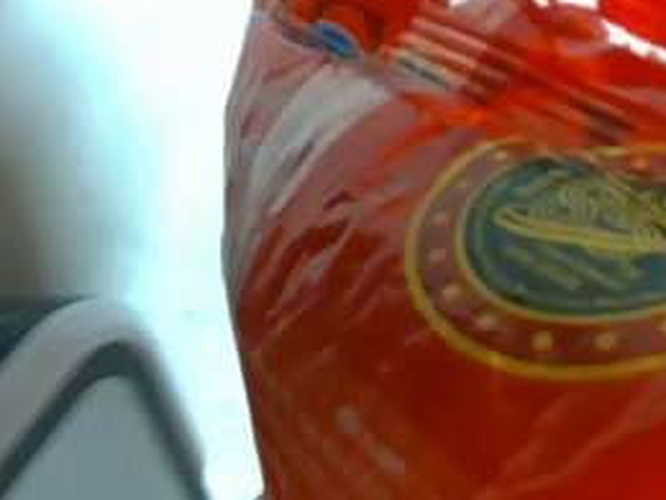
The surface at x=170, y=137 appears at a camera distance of 19.5 centimetres.
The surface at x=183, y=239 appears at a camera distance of 20.6 centimetres.
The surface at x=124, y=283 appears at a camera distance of 21.3 centimetres.
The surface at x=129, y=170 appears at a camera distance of 20.0 centimetres.
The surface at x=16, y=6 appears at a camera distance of 18.6 centimetres.
